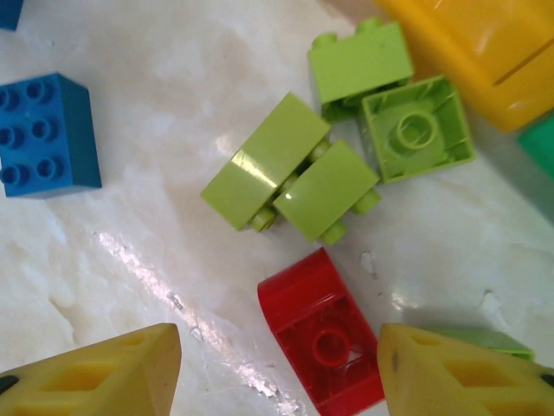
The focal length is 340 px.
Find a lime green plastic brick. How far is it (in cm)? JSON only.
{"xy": [358, 65], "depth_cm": 11.3}
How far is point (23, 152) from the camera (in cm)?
14.1
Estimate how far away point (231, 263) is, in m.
0.15
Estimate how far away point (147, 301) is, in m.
0.15
